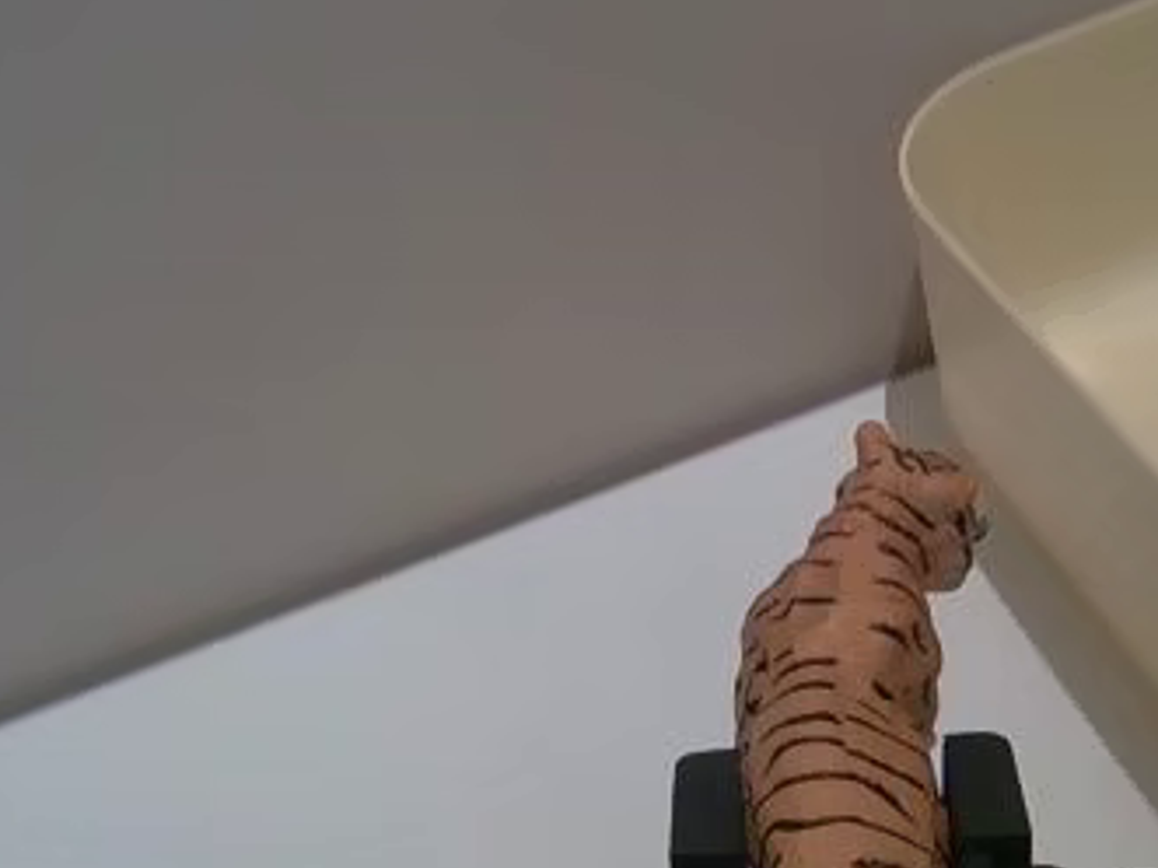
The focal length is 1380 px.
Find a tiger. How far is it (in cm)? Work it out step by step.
Pixel: (851, 761)
Endpoints: (734, 748), (930, 752)
Size in the image = sqrt((930 - 734)^2 + (752 - 748)^2) = 196 px
Actual size: about 2.4 cm
Depth = focal length * actual size / size in the image = 1380 * 2.4 / 196 = 16.9 cm
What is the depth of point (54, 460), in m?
0.298
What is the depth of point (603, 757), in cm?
29.8
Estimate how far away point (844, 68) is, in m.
0.319
